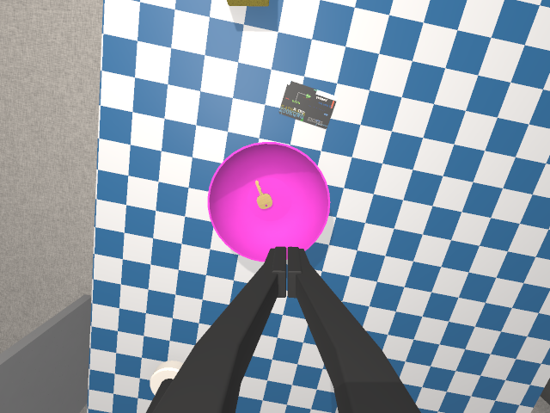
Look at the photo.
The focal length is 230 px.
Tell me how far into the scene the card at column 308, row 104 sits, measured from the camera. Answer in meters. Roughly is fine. Roughly 0.39 m.
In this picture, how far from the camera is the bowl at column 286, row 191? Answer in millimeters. Roughly 418 mm.
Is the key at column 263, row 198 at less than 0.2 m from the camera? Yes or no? No.
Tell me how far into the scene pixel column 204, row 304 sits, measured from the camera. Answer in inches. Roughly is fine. Roughly 19 in.
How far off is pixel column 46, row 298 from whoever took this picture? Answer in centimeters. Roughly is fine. Roughly 127 cm.
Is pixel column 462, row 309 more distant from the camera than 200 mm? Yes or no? Yes.
